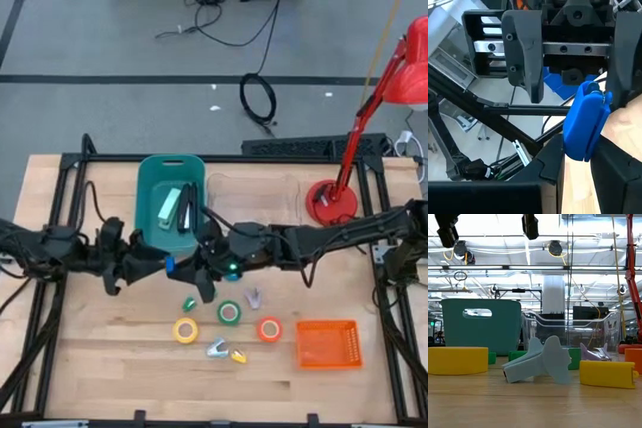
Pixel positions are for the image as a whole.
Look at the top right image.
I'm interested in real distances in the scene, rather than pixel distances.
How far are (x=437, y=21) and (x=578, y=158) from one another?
16.663 ft

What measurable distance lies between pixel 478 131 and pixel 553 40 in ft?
12.361

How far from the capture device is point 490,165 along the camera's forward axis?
72.8 centimetres

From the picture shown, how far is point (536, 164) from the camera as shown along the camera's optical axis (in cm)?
6.9

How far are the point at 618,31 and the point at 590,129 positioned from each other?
0.081 metres

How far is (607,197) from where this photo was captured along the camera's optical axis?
7.2 centimetres

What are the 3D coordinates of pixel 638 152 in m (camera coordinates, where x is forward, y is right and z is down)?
(0.368, 0.209, 0.094)

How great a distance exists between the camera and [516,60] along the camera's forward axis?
15.4 centimetres

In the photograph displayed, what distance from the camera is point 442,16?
4.341m

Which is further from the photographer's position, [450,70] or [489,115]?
[450,70]

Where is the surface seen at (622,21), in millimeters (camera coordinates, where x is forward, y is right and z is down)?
(128, 61, -60)

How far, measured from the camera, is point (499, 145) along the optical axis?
9.606 feet

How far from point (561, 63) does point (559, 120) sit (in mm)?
467

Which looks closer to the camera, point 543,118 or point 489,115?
point 489,115

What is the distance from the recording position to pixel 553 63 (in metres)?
0.171

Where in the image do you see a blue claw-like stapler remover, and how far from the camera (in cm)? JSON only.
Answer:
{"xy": [583, 121], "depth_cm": 8.6}

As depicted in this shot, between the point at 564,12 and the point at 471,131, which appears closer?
the point at 564,12

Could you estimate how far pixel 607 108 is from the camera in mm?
82
